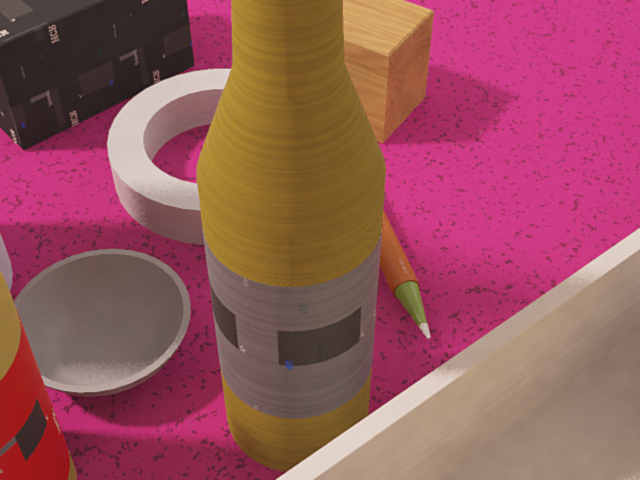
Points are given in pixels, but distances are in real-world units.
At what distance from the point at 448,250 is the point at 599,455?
126 millimetres

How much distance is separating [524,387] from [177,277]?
6.17 inches

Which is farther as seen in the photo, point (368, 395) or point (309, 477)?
point (368, 395)

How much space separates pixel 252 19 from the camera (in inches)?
9.48

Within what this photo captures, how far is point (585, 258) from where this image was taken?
455 mm

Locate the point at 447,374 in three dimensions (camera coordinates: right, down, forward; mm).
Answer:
(43, 46, 317)

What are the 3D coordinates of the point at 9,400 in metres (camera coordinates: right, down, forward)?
(-0.099, 0.051, 0.296)

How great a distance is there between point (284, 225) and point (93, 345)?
17.4cm

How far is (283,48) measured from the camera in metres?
0.244

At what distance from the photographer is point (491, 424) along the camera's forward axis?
368 millimetres

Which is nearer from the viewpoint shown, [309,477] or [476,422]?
[309,477]

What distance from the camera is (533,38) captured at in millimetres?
581

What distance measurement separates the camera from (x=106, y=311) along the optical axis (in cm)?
42.6

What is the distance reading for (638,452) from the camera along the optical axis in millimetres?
378

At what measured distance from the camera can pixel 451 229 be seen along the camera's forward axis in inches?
18.42

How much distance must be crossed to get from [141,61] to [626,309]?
0.977 feet

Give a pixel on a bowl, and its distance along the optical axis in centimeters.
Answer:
(103, 320), 42.2 centimeters

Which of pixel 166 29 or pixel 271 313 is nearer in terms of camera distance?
pixel 271 313
